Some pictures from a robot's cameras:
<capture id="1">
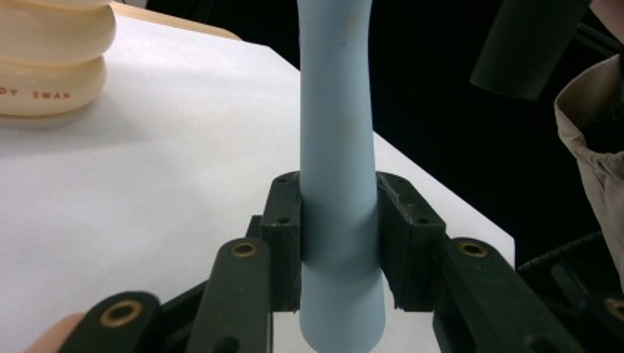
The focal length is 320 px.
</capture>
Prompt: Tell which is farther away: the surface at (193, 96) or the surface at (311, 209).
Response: The surface at (193, 96)

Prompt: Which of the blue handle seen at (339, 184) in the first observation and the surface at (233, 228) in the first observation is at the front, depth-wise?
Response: The blue handle seen at (339, 184) in the first observation

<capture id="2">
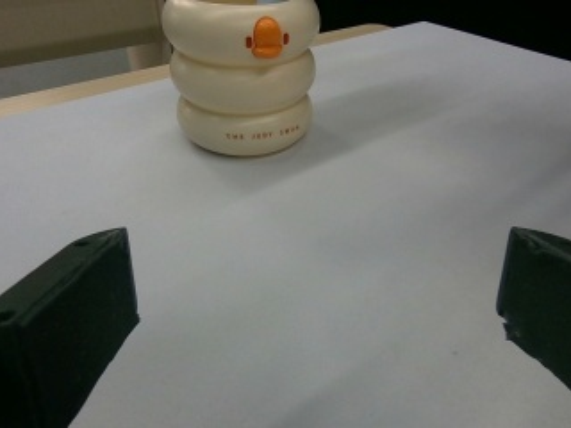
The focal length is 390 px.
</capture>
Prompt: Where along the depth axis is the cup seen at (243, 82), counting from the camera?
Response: 24.1 cm

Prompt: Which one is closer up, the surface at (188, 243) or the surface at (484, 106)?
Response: The surface at (188, 243)

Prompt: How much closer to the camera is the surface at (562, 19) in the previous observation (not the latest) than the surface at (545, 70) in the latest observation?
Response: 34.8 cm

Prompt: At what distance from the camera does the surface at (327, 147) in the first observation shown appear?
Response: 8.6 cm

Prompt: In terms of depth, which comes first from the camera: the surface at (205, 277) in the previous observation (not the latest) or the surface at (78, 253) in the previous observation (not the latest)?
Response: The surface at (78, 253) in the previous observation (not the latest)

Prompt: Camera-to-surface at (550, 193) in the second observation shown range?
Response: 26.6 cm

